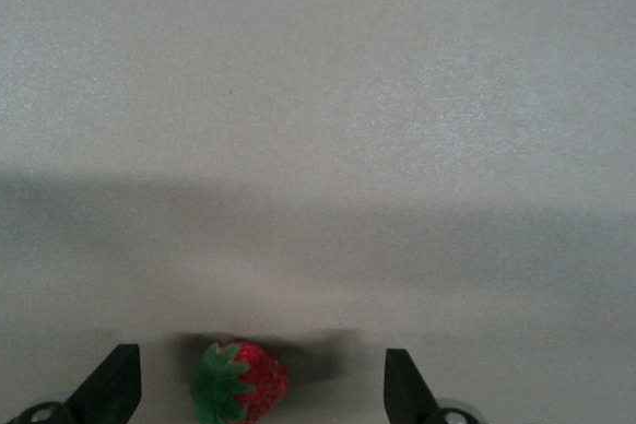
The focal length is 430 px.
The Euclidean distance from the gripper fingertips to the strawberry is 1.6 centimetres.
